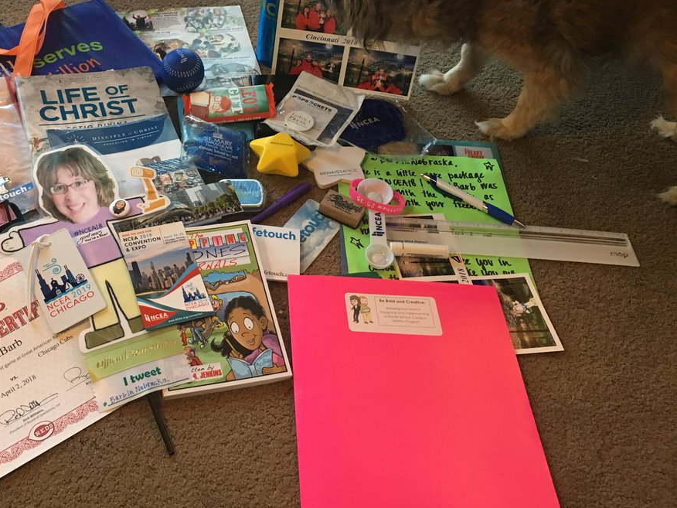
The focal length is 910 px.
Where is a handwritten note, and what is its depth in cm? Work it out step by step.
Position in the image: (436, 202)
Edges: (339, 190), (512, 209)
Apparent size = √((512 - 339)² + (209 - 190)²) = 174 px
Actual size ≈ 21.6 cm
Depth = focal length × actual size / apparent size = 910 × 21.6 / 174 = 113.0 cm
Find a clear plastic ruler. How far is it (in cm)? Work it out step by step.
Position in the image: (516, 240)
Edges: (386, 227), (634, 252)
Apparent size = √((634 - 386)² + (252 - 227)²) = 249 px
Actual size ≈ 29.6 cm
Depth = focal length × actual size / apparent size = 910 × 29.6 / 249 = 108.2 cm
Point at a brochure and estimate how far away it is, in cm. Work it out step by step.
Position in the image: (86, 101)
Edges: (22, 110), (157, 90)
Apparent size = √((157 - 22)² + (110 - 90)²) = 136 px
Actual size ≈ 17.9 cm
Depth = focal length × actual size / apparent size = 910 × 17.9 / 136 = 119.8 cm
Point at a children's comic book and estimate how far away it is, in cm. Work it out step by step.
Position in the image: (233, 315)
Edges: (228, 223), (233, 386)
Apparent size = √((233 - 228)² + (386 - 223)²) = 163 px
Actual size ≈ 17.7 cm
Depth = focal length × actual size / apparent size = 910 × 17.7 / 163 = 98.8 cm
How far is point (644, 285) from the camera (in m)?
1.06
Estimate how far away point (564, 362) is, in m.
0.99
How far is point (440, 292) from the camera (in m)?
1.01
